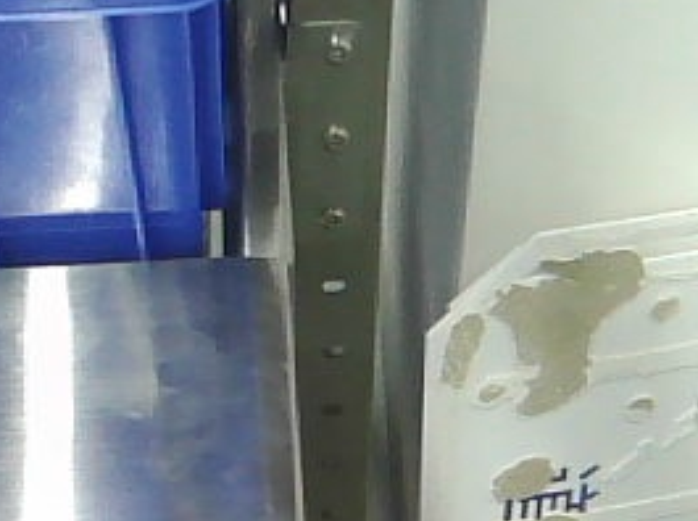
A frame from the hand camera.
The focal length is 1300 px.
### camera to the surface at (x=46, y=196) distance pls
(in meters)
Approximately 0.524 m.

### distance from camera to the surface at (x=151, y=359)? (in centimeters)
I'd estimate 49.3 cm.

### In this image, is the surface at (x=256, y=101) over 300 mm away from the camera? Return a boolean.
true

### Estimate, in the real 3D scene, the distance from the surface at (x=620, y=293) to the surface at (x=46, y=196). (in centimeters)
Looks like 42.4 cm.

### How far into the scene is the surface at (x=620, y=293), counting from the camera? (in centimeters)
Approximately 83.5 cm.

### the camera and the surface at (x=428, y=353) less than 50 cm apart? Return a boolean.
false

